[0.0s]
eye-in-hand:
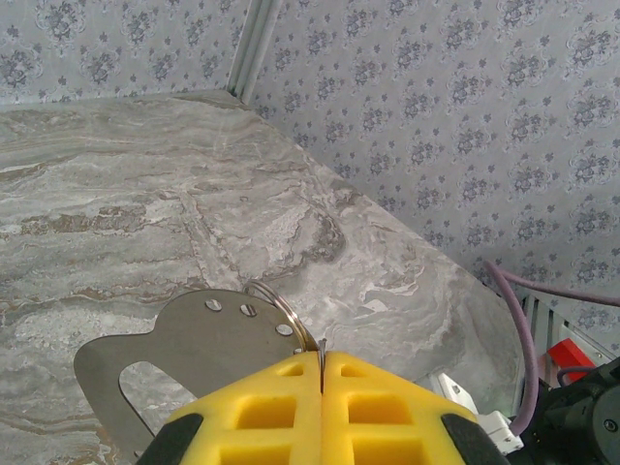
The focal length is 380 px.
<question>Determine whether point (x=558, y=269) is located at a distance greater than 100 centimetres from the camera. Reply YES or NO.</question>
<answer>NO</answer>
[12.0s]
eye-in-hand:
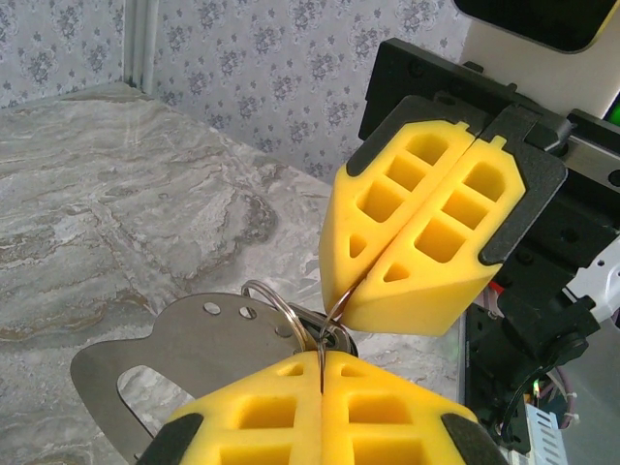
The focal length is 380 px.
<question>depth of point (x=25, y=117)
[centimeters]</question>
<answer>54.4 centimetres</answer>
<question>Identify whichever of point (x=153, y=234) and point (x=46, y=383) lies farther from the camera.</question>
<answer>point (x=153, y=234)</answer>
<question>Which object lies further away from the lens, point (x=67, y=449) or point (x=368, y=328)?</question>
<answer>point (x=67, y=449)</answer>
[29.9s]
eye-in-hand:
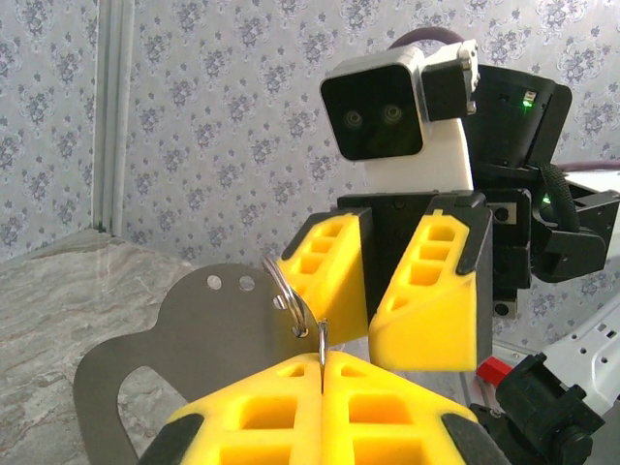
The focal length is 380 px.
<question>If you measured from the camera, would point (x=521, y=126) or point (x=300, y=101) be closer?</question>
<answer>point (x=521, y=126)</answer>
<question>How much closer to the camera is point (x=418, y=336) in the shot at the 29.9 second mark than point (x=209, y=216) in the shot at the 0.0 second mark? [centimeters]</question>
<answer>37.3 centimetres</answer>
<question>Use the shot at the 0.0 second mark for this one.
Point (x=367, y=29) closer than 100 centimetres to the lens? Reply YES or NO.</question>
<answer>YES</answer>
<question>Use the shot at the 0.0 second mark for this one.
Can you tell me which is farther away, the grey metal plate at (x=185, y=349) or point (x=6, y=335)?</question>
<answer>point (x=6, y=335)</answer>
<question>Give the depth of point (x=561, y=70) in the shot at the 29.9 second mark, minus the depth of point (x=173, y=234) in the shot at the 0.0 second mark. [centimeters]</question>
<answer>14.3 centimetres</answer>
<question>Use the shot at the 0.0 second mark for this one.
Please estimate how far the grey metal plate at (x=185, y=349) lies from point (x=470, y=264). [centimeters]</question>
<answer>69.7 centimetres</answer>
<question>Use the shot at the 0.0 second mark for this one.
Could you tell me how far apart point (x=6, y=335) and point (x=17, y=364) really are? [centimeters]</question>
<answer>2.8 centimetres</answer>
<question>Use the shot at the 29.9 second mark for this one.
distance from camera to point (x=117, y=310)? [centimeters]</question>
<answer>54.8 centimetres</answer>
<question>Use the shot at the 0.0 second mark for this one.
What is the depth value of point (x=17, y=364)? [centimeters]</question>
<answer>28.0 centimetres</answer>
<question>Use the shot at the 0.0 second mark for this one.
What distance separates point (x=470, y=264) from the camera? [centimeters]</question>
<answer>72.9 centimetres</answer>
